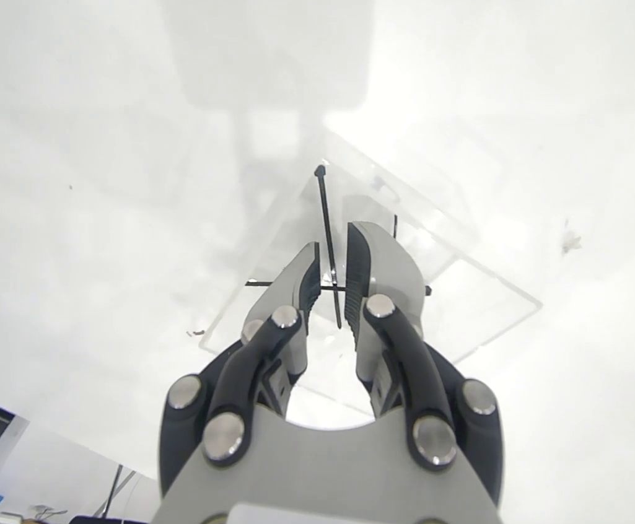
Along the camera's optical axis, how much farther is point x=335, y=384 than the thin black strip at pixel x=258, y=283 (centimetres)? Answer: ~4.8 cm
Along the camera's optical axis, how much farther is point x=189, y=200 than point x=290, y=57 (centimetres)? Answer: ~3.5 cm
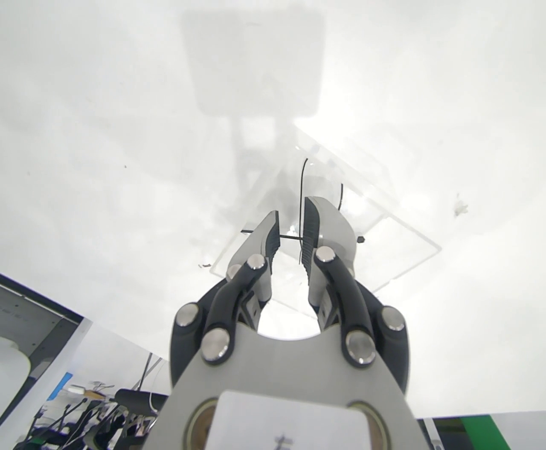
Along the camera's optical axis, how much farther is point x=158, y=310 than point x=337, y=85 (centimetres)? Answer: ~12.4 cm
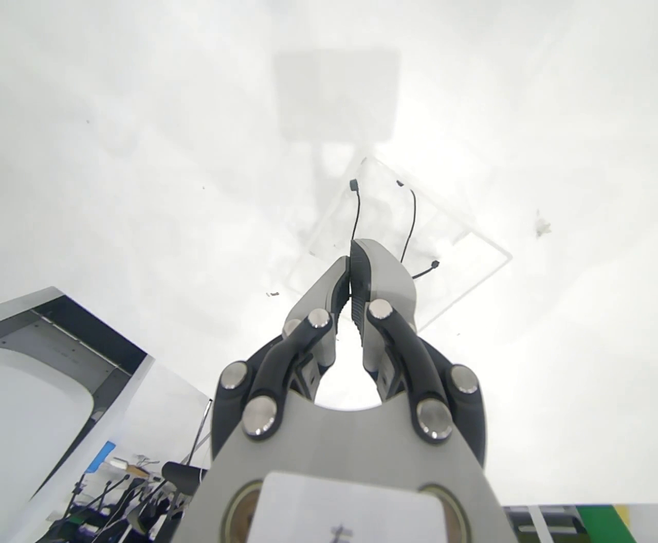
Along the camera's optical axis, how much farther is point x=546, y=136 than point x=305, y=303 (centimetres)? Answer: ~2.7 cm
